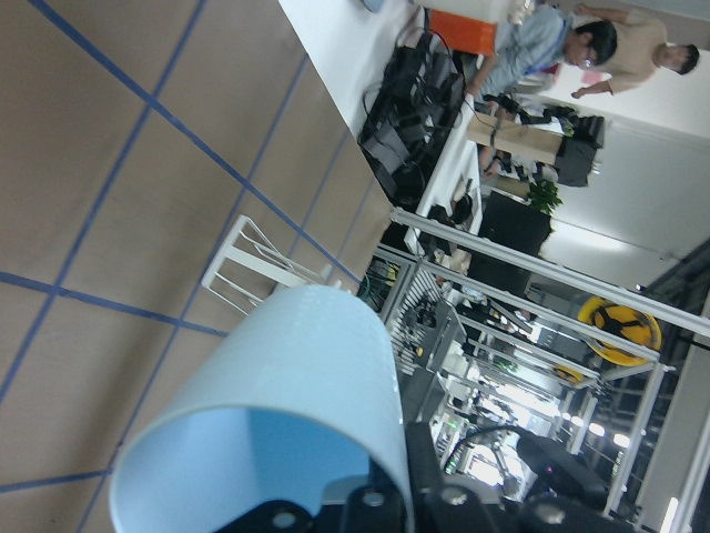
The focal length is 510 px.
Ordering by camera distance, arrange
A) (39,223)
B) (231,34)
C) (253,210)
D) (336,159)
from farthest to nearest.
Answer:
(336,159) → (253,210) → (231,34) → (39,223)

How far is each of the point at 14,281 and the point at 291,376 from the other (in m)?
0.520

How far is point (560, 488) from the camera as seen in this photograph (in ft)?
1.407

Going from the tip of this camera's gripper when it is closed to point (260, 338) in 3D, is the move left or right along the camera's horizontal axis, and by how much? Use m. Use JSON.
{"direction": "left", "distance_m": 0.040}

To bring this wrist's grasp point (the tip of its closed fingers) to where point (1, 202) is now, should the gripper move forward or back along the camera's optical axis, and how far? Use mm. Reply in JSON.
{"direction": "forward", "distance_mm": 321}

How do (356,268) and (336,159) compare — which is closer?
(336,159)

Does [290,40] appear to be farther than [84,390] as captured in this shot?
Yes

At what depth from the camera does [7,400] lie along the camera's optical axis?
56.6cm

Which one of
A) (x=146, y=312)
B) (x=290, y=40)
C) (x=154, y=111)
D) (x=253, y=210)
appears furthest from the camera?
(x=253, y=210)

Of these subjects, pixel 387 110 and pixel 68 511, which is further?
pixel 387 110

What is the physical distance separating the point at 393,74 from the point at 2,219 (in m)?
1.124

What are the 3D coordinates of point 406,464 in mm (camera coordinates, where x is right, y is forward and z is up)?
(12, 130, -50)

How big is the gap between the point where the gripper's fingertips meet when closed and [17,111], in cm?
48.4

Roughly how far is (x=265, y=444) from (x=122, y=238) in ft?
1.719

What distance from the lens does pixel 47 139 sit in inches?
19.59

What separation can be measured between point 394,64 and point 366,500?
1.444 meters

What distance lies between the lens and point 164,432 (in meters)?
0.143

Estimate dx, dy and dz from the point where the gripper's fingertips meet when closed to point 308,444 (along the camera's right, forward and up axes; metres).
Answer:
(-0.030, 0.027, -0.006)

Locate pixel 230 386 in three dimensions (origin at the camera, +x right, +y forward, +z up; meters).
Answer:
(-0.030, 0.121, -0.028)

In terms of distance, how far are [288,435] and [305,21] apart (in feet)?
3.210

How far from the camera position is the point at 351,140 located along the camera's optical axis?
1096 millimetres

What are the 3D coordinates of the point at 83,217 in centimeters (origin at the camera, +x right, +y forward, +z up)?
(-30.3, 56.8, 5.7)

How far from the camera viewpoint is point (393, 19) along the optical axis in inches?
54.59

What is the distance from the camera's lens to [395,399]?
15.3 cm

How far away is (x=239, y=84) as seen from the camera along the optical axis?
717mm

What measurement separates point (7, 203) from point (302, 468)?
456 mm

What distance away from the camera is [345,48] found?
1196 millimetres
